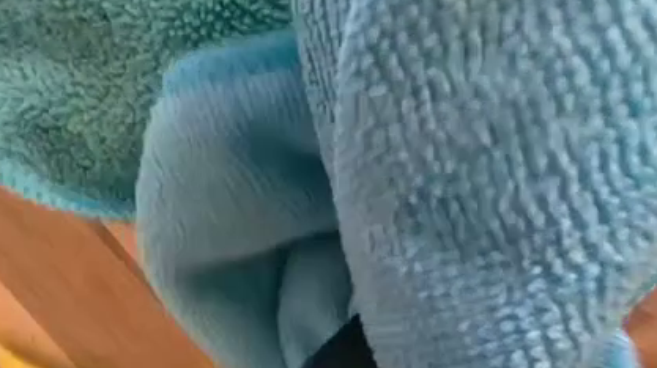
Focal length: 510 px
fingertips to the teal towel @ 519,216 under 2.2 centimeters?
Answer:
No
